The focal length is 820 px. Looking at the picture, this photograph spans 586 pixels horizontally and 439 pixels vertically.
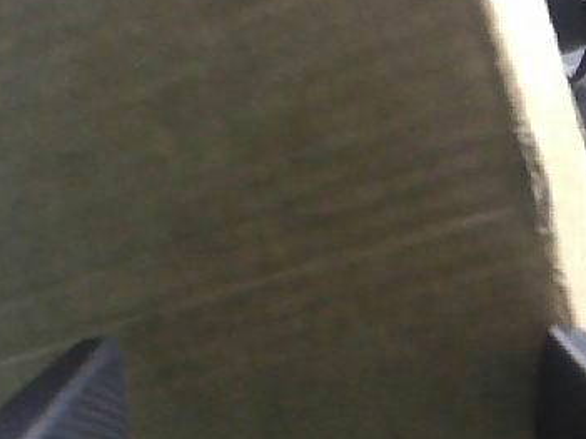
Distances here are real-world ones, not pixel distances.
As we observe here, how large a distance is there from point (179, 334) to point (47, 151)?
33 millimetres

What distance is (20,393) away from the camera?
100mm

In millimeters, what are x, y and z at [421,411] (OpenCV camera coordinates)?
(19, 28, 122)

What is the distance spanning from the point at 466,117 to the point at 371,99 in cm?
1.3

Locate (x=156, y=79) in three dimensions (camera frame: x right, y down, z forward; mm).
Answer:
(-18, -19, 111)

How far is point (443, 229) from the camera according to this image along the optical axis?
0.366 ft

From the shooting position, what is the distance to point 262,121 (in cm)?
11.0

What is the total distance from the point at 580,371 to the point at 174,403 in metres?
0.060

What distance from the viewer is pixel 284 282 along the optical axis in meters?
0.118

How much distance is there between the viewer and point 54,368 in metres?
0.106

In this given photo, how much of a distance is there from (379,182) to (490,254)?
18 mm

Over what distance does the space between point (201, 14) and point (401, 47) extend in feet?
0.087

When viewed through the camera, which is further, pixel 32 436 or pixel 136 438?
pixel 136 438

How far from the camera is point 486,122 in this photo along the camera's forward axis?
106 millimetres

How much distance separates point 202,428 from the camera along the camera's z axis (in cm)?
12.9

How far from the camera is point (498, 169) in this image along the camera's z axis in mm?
108

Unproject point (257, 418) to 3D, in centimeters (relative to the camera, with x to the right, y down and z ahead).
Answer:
(-0.5, 3.0, 12.7)

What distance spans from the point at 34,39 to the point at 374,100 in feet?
0.153

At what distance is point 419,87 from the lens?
4.15 inches
